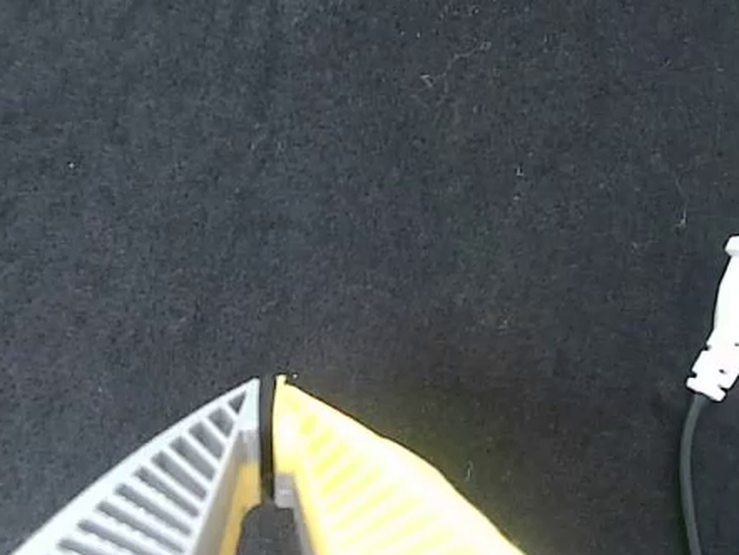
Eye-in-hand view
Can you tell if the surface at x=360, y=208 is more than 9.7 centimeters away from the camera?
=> yes
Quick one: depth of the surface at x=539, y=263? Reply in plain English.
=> It's 19.1 centimeters away.
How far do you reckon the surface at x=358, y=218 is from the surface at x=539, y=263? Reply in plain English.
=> About 4.6 centimeters apart.
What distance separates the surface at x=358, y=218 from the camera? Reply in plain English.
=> The surface at x=358, y=218 sits about 18.6 centimeters away.
